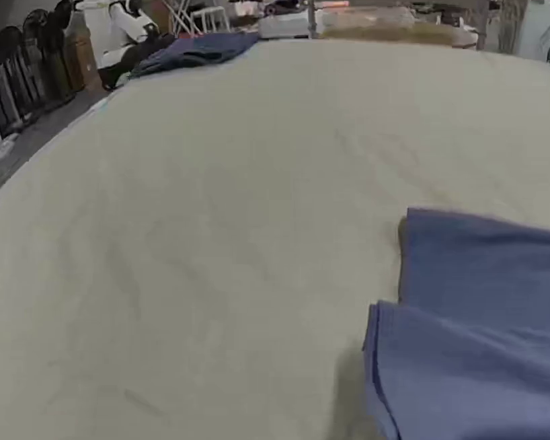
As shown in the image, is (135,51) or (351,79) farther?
(135,51)

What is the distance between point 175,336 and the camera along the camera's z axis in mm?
272

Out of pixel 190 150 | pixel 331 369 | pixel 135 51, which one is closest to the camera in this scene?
pixel 331 369

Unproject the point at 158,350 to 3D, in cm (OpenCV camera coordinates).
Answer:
(-8.8, 8.6, 26.5)

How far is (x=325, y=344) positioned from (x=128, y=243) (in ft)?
0.745

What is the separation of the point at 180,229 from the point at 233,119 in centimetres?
24.6

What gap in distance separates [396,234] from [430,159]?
14.3cm

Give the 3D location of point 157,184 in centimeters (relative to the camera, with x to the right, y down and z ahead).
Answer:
(-13.8, -4.4, 44.7)

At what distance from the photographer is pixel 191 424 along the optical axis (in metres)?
0.216

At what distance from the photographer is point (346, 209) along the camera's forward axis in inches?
13.77

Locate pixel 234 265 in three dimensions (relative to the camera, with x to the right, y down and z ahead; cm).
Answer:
(-3.3, 3.6, 31.7)

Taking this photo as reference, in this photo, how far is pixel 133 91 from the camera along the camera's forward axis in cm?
80.7

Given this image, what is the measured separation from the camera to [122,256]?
0.357m

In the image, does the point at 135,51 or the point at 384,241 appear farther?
the point at 135,51

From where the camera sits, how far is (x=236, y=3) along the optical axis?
3.837 metres

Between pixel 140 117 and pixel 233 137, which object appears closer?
pixel 233 137

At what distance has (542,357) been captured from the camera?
17.0 cm

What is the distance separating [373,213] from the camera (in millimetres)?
339

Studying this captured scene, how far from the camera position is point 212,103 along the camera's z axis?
63.6 centimetres

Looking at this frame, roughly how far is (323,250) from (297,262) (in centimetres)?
2.4

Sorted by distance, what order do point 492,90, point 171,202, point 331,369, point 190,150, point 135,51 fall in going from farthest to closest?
point 135,51 → point 492,90 → point 190,150 → point 171,202 → point 331,369

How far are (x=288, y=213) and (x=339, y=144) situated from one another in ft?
0.455

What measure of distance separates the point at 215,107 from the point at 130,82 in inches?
16.20
